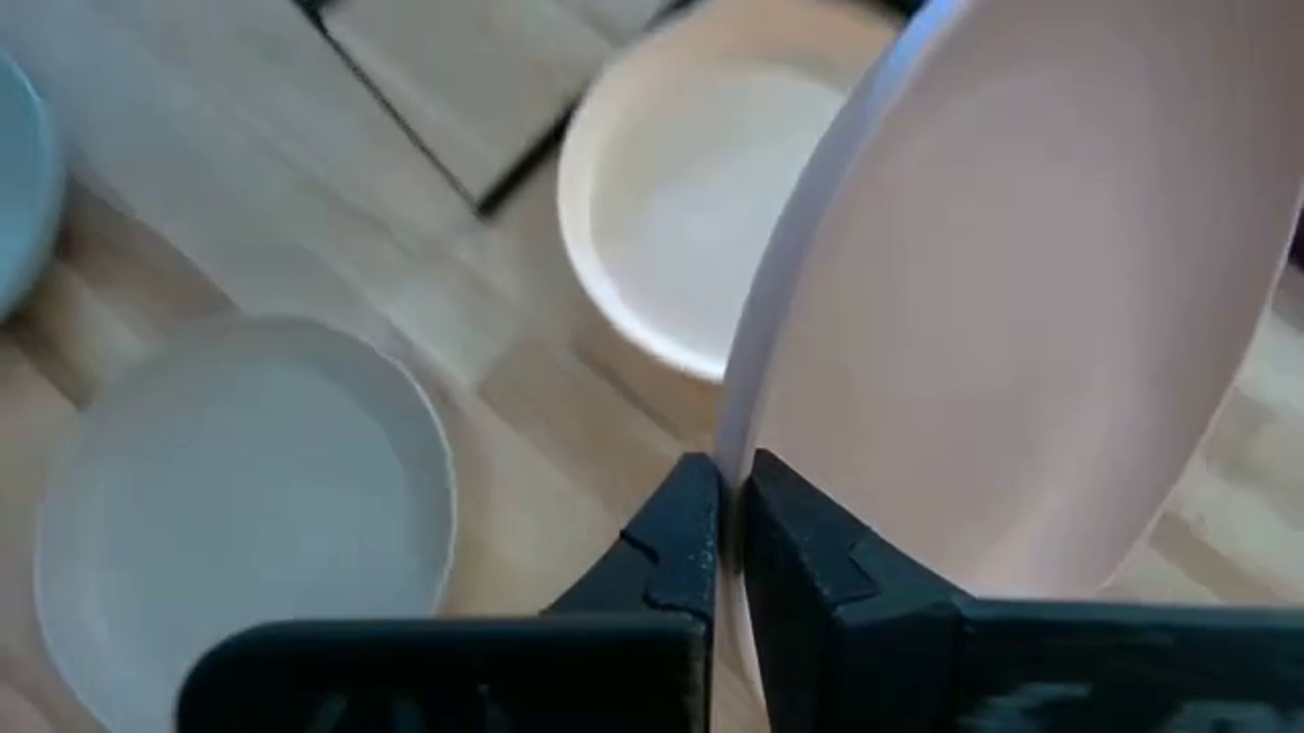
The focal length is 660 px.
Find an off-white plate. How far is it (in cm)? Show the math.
Position in the image: (247, 510)
Opposite edges: (38, 594), (435, 416)
Apparent size = √((435 − 38)² + (594 − 416)²) = 435 px
True size ≈ 18.4 cm
Depth = focal length × true size ÷ apparent size = 660 × 18.4 ÷ 435 = 27.9 cm
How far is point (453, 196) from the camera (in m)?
0.329
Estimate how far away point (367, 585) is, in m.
0.290
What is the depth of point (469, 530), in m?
0.294
